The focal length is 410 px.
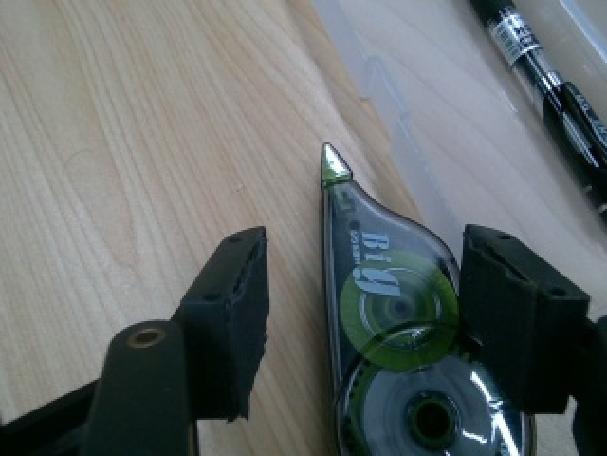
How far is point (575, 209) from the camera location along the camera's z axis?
128 mm

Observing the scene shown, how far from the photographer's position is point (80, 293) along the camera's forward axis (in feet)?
0.40

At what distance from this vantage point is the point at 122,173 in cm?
13.3

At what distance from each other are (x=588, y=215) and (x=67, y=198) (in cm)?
16.5

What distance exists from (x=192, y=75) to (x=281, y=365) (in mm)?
101

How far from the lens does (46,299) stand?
120 millimetres

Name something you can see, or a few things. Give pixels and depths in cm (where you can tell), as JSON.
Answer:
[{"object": "clear plastic case", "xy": [461, 124]}, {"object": "black pen", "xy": [573, 114], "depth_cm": 12.5}]

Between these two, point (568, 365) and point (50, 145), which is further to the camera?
point (50, 145)

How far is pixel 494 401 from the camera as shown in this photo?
0.08m

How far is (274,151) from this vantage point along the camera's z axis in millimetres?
135

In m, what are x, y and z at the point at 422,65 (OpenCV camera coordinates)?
(0.043, -0.059, 0.147)

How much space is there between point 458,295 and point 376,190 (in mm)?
51

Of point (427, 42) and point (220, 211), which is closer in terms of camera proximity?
point (220, 211)

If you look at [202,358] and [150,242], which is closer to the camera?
[202,358]

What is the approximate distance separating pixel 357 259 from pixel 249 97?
0.07 meters

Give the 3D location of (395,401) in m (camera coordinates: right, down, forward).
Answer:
(0.019, 0.037, 0.086)

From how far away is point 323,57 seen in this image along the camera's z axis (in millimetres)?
147

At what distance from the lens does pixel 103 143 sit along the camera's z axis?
13.6 cm
